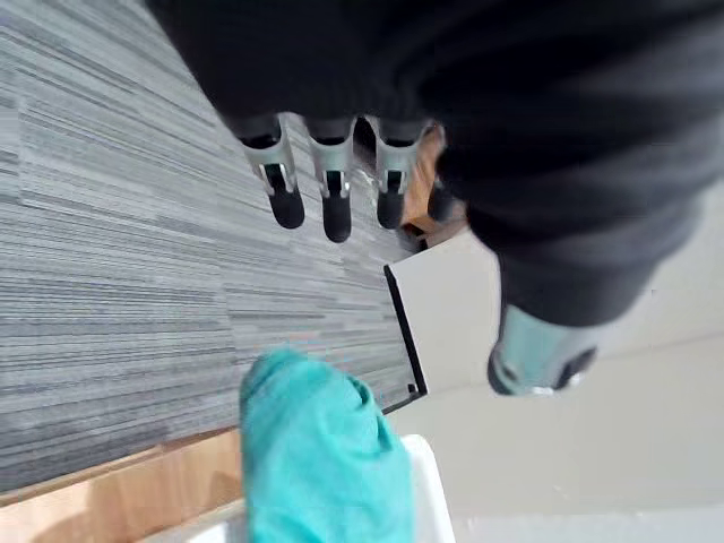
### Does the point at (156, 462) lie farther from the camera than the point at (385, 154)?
Yes

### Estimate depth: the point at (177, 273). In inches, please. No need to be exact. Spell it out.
Thirty-two inches

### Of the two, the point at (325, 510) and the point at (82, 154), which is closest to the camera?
The point at (325, 510)

